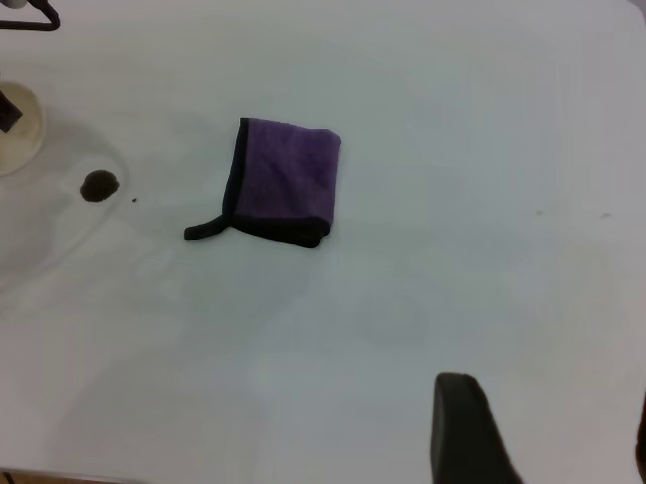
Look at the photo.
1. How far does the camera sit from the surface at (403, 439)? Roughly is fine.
0.46 m
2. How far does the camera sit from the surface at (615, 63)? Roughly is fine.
0.63 m
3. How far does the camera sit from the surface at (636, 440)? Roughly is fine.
0.46 m
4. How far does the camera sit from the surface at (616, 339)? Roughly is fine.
0.50 m
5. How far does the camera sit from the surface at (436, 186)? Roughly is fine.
0.57 m
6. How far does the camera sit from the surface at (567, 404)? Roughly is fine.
0.47 m
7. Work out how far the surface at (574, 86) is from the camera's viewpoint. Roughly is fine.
0.62 m
